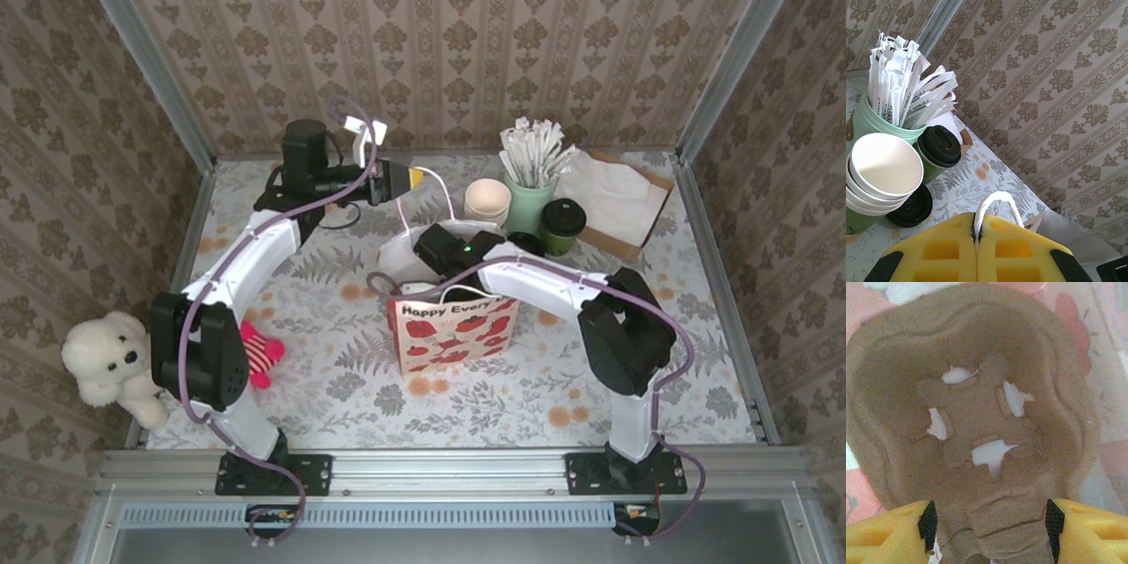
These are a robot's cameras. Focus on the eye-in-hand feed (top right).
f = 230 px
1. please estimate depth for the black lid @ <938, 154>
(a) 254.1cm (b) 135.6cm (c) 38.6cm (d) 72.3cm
c
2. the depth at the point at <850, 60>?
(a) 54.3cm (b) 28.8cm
a
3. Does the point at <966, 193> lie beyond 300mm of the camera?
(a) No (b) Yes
b
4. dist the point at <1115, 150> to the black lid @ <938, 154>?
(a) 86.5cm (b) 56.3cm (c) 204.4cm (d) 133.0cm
b
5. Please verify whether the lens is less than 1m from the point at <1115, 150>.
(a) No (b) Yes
b
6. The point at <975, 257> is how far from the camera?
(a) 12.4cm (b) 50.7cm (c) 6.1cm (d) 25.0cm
c
